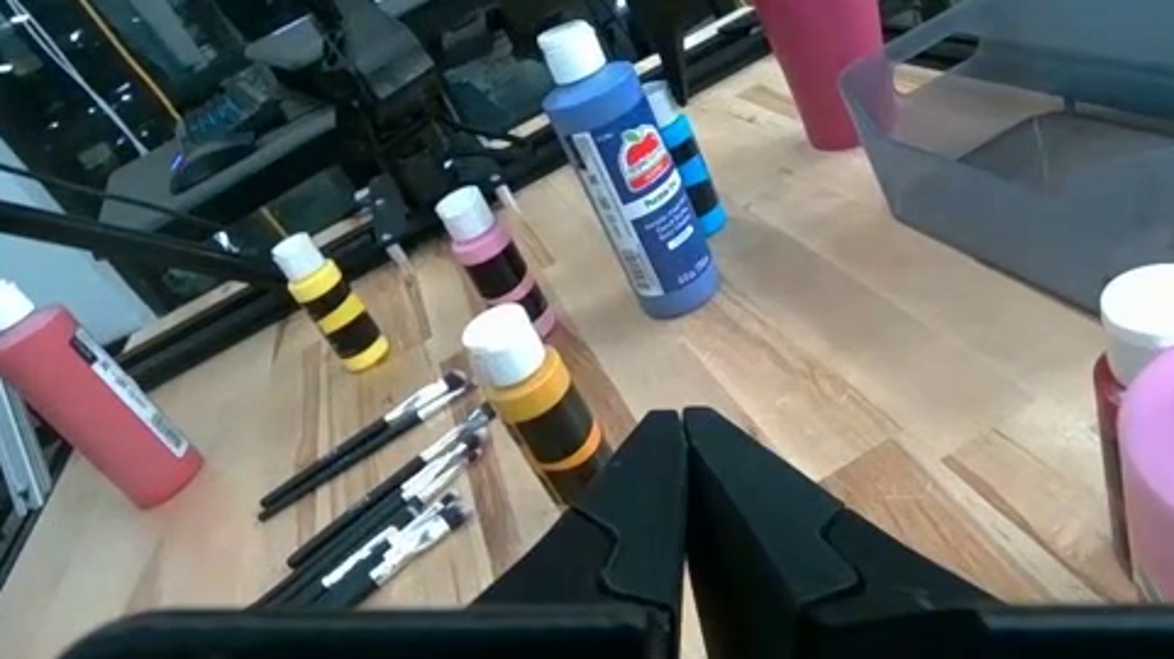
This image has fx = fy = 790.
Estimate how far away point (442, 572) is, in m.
0.357
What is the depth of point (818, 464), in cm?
32.0
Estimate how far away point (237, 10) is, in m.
3.436
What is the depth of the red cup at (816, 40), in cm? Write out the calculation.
Real span ≈ 6.6 cm
Edge pixels: (776, 56), (879, 18)
Span in the image = √((879 − 776)² + (56 − 18)²) = 110 px
Depth = focal length × real span ÷ span in the image = 790 × 6.6 ÷ 110 = 47.4 cm
